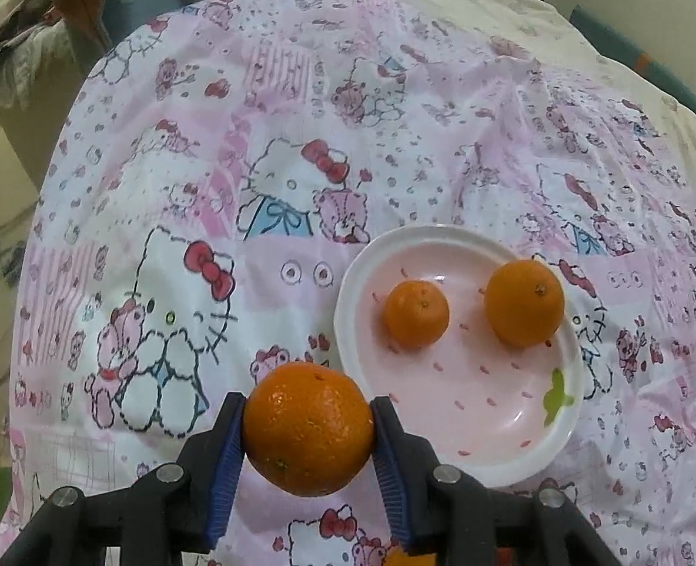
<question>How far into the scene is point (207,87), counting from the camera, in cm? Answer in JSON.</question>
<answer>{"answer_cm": 34.1}</answer>
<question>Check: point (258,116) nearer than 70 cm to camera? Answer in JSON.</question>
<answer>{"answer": true}</answer>
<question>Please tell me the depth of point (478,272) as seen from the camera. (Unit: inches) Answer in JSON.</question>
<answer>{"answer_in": 11.5}</answer>
